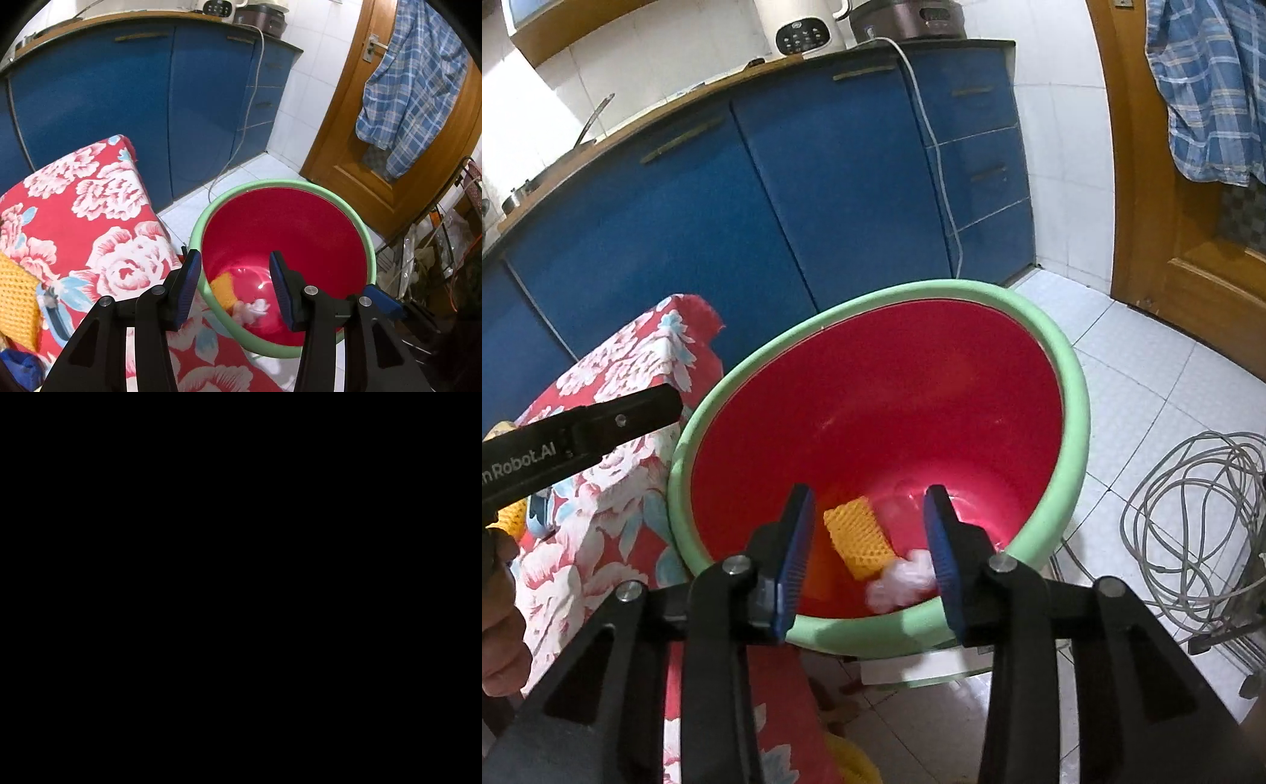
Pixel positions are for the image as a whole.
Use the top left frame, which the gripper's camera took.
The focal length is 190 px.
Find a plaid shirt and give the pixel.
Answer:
(413, 81)

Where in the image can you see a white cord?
(251,100)

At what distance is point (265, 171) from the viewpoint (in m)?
1.153

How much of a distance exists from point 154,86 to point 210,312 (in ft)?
1.852

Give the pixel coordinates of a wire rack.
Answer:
(437, 241)

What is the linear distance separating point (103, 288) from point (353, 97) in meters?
1.106

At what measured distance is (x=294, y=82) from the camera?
88.6 centimetres

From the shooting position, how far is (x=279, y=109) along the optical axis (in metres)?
1.053

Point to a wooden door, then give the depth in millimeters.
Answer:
(346, 145), 867 millimeters

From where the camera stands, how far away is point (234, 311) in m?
0.325

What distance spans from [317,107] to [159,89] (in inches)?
33.74

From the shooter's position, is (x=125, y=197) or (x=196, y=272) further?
(x=125, y=197)

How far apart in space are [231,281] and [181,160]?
539 millimetres

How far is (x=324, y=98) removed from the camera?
83.5cm

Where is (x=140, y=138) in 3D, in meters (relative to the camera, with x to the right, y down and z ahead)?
(-0.306, -0.215, 0.508)

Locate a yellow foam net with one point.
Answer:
[223, 289]

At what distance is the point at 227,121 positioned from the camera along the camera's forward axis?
0.775 meters

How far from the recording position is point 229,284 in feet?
1.188

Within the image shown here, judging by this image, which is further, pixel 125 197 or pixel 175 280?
pixel 125 197

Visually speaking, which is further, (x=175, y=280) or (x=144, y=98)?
(x=144, y=98)

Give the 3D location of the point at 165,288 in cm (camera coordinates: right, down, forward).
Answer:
(-3.3, 3.9, 7.7)

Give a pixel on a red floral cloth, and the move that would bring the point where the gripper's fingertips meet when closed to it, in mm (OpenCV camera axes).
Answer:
(91, 217), offset (-163, -22, 29)

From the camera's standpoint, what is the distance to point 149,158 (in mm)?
585
